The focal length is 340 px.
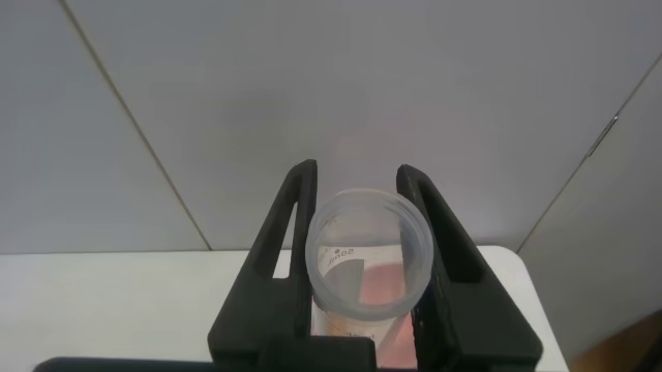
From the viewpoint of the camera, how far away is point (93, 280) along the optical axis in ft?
1.350

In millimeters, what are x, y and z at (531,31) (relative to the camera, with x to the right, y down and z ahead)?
(135, -105, 221)

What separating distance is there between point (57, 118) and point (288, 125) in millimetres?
191

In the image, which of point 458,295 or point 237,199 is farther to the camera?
point 237,199

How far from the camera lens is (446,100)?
262 mm

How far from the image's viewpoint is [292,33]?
222 mm

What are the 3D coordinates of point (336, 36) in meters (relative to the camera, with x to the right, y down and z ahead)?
(0.005, -0.102, 0.224)

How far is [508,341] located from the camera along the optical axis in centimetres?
6.3

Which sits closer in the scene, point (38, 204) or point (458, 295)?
point (458, 295)

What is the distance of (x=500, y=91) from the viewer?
0.256 meters

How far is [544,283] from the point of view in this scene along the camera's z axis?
1.658ft

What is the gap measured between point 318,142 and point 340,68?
0.236 feet

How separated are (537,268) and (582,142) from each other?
0.239m

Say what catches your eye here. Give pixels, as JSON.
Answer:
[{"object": "emptied test tube", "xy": [372, 257]}]

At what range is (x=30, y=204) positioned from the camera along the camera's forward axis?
364 mm

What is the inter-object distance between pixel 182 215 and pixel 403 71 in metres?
0.280

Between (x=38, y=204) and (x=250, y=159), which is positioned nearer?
(x=250, y=159)

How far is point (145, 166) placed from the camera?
1.042 ft
